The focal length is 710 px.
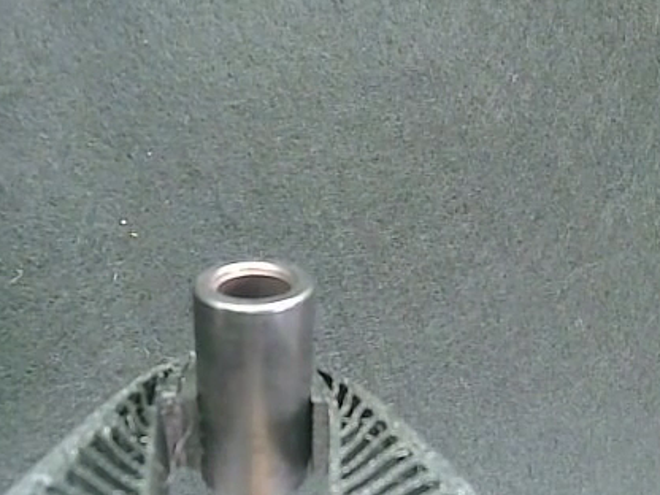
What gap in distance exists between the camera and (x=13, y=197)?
168 millimetres

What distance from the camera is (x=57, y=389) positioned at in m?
0.162

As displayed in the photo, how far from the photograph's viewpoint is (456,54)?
0.755 ft

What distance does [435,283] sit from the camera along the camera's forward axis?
208 mm

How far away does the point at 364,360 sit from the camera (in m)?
0.193

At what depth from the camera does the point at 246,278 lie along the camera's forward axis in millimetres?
118

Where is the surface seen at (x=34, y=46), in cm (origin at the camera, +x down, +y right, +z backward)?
(-5.0, -7.4, -17.9)

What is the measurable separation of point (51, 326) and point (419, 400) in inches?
3.88

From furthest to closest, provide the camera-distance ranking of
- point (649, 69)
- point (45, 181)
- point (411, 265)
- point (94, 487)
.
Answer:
1. point (649, 69)
2. point (411, 265)
3. point (45, 181)
4. point (94, 487)

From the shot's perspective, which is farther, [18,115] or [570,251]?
[570,251]

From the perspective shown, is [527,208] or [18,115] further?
[527,208]

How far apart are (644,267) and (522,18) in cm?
9.1

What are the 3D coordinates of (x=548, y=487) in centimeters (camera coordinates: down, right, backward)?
(6.9, 6.3, -20.7)

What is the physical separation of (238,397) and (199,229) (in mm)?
81

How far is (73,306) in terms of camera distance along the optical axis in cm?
16.7

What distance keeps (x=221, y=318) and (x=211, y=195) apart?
0.086 m

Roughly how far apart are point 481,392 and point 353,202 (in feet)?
0.215

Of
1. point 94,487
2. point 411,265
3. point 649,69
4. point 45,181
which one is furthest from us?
point 649,69

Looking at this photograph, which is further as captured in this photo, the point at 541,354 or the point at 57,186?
the point at 541,354

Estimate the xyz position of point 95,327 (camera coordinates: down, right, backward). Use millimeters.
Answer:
(19, -56, -168)

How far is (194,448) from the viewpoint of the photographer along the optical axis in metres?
0.116

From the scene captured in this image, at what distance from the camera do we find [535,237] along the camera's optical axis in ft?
0.739

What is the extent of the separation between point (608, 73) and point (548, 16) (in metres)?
0.029
